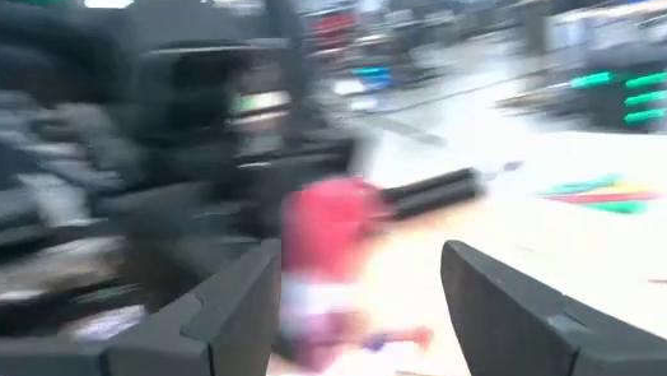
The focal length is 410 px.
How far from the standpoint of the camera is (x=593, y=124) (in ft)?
9.250

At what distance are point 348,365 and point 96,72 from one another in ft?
0.888

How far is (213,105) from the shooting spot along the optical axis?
0.177 meters

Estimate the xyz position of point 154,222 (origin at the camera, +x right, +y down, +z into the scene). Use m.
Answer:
(-0.063, 0.012, 0.144)

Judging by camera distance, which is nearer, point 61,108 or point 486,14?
point 61,108

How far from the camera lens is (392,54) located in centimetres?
380.8

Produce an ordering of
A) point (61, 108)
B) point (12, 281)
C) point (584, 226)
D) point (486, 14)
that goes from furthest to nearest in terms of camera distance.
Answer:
point (486, 14) > point (584, 226) > point (61, 108) > point (12, 281)

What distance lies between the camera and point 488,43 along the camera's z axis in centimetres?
374.6

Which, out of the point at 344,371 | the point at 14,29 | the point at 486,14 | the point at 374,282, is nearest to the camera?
the point at 14,29

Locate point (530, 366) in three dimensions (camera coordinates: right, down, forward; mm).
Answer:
(33, 30, 69)

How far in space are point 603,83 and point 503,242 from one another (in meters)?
2.844

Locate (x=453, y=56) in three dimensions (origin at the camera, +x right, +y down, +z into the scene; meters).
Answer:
(1.105, -1.205, 3.873)

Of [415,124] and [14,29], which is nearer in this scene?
[14,29]

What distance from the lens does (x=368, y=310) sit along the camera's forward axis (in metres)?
0.401

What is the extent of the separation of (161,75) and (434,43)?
158.44 inches

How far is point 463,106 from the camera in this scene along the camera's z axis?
12.443 ft

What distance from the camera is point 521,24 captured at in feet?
11.432

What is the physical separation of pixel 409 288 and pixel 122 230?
0.329 meters

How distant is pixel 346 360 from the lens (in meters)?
0.336

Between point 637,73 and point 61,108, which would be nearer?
point 61,108

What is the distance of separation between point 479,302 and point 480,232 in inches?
17.04

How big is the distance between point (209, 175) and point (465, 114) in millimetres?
3776

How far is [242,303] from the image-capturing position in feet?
0.251
